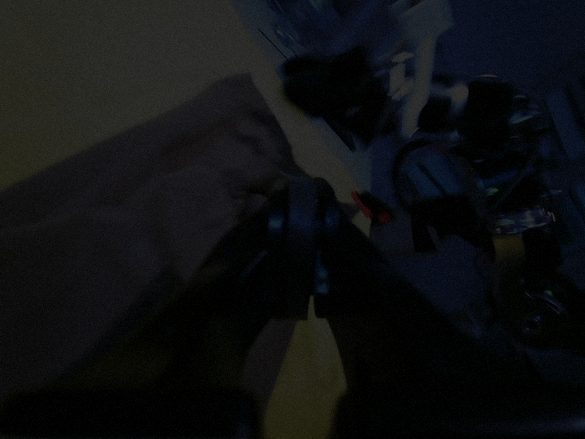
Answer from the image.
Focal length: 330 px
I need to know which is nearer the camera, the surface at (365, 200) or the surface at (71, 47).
the surface at (71, 47)

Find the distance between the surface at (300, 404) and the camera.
0.220 m

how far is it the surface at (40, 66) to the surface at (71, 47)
0.035 m

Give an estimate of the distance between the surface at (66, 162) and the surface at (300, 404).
0.201 m

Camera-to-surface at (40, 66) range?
0.182 m

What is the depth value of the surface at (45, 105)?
0.173 m

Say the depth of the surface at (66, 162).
0.168 m

